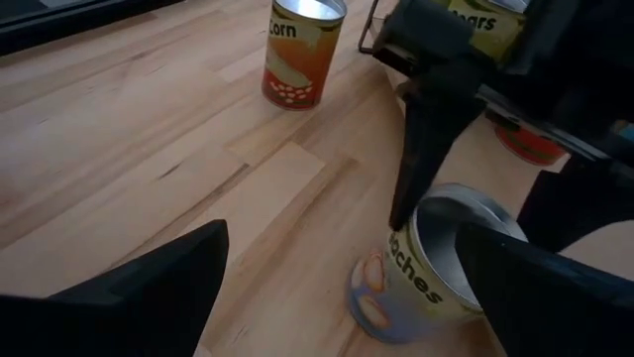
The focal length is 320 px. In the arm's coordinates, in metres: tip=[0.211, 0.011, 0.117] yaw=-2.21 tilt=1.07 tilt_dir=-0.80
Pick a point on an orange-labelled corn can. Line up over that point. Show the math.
Orange-labelled corn can: at (304, 24)
Spot straight below the gripper: (281, 337)
Offset right in the image ≈ -0.014 m (measured parallel to the ground, though from here the point appears right of the landing spot)
Offset up in the image ≈ 0.217 m
Image right, in the arm's axes = (cos(yaw), sin(yaw)) = (cos(-2.21), sin(-2.21)) = (-0.597, -0.803)
Image up, in the arm's axes = (-sin(yaw), cos(yaw)) = (0.803, -0.597)
Move = offset right × image right + offset up × image up = -0.014 × (-0.597, -0.803) + 0.217 × (0.803, -0.597) = (0.183, -0.118) m
Goal = tip + move = (0.211, 0.011) + (0.183, -0.118) = (0.394, -0.107) m
Length of the move = √(0.183² + (-0.118)²) = 0.218 m
Lined up before moving (within 0.02 m)? 0.218 ≥ 0.02, so no
